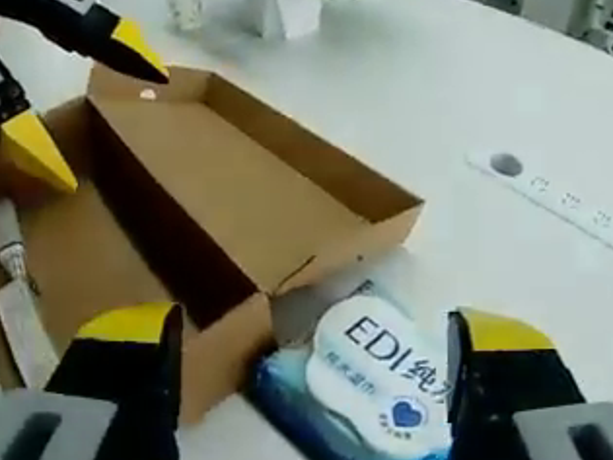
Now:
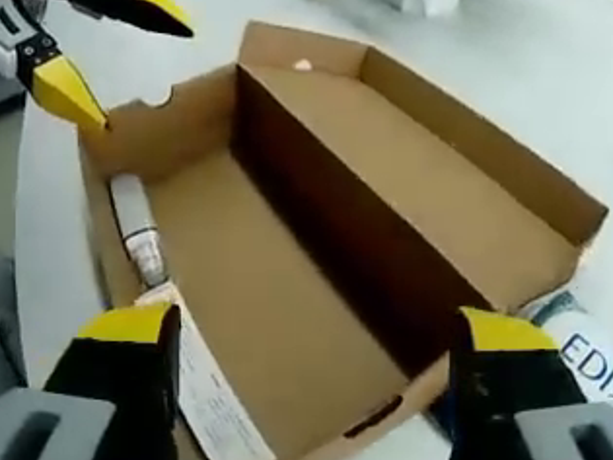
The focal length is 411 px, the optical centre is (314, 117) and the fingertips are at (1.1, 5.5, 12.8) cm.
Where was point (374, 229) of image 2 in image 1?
[179, 229]
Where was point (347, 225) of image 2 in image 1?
[164, 229]
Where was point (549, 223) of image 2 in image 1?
[368, 219]
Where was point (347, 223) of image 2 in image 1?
[164, 227]
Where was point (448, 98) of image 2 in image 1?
[273, 114]
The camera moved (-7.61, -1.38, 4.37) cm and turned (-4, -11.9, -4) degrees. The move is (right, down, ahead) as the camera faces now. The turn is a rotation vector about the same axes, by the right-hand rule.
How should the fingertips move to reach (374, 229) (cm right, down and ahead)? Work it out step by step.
In image 1: (179, 229)
Lens distortion: too large to triangulate
Depth ≈ 23.6 cm
Right of the camera ≈ 3.6 cm
Down from the camera ≈ 6.6 cm
From the fingertips = (right, down, depth) - fingertips = (3.6, 6.6, 23.6) - (1.1, 5.5, 12.8) = (2.5, 1.1, 10.8) cm
Between the fingers? no
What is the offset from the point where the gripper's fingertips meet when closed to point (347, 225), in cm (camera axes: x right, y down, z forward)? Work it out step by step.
In image 1: (164, 229)
Lens distortion: too large to triangulate
Depth ≈ 26.0 cm
Right of the camera ≈ 2.2 cm
Down from the camera ≈ 7.0 cm
From the fingertips = (right, down, depth) - fingertips = (2.2, 7.0, 26.0) - (1.1, 5.5, 12.8) = (1.1, 1.5, 13.2) cm
Between the fingers? no
